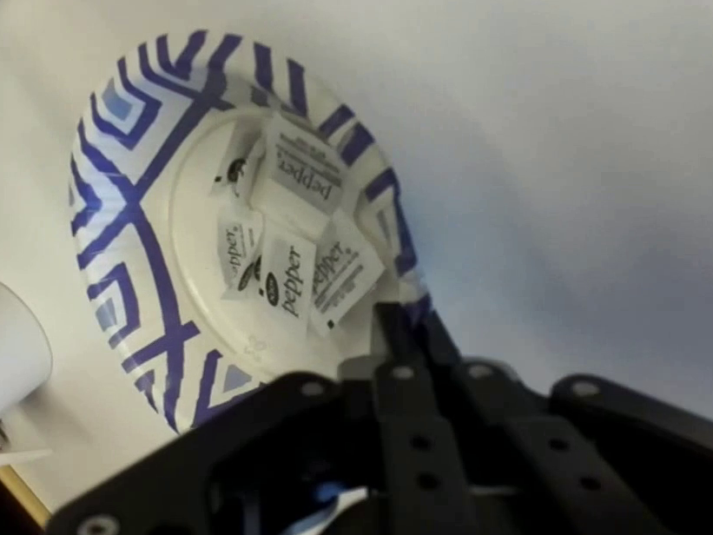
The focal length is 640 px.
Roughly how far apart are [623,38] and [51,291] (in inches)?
10.29

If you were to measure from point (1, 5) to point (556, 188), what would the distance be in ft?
0.703

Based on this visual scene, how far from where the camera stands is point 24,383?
0.306 metres

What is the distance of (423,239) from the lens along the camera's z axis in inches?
8.21

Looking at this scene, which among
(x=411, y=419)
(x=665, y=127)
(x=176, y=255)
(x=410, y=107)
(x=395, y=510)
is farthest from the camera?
(x=176, y=255)

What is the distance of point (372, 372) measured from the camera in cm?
13.3

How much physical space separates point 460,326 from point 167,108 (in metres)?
0.118

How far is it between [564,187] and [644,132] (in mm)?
23

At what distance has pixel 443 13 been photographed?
177 millimetres

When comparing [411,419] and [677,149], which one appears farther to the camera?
[677,149]

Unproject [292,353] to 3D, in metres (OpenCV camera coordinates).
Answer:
(-0.021, 0.029, 0.209)

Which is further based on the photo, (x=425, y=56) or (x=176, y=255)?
(x=176, y=255)

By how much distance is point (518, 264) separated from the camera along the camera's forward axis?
20.0 centimetres

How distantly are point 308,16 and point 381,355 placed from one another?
0.107m

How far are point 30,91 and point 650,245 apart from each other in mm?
231

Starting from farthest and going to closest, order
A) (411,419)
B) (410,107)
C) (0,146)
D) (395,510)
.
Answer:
1. (0,146)
2. (410,107)
3. (411,419)
4. (395,510)

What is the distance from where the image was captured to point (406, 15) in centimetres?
18.1

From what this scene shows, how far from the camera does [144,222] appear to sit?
0.714 feet

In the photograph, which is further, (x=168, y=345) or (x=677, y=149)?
(x=168, y=345)

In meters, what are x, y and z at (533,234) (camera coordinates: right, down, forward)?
(0.051, -0.009, 0.194)

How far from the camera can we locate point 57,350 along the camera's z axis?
0.318 metres

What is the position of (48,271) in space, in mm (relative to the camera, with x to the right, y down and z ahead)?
(-148, 2, 293)

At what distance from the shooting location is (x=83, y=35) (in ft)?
0.740
